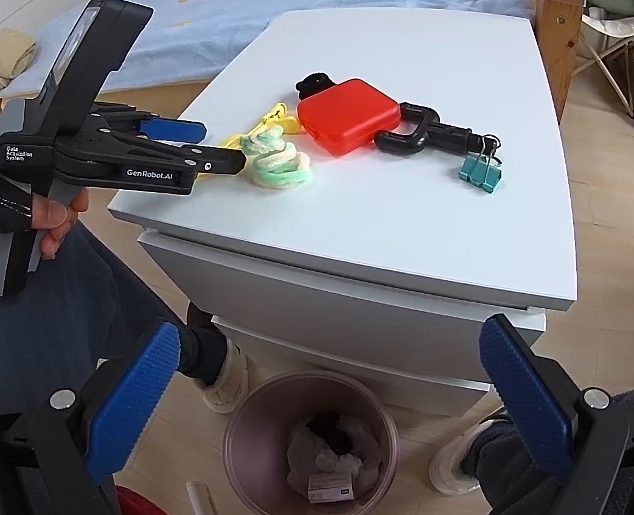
* **depth at the spot at pixel [187, 111]:** 13.4in
* **depth at the spot at pixel [555, 134]:** 9.0in
* **depth at the spot at pixel [13, 281]:** 7.8in
* **depth at the spot at pixel [622, 123]:** 32.7in
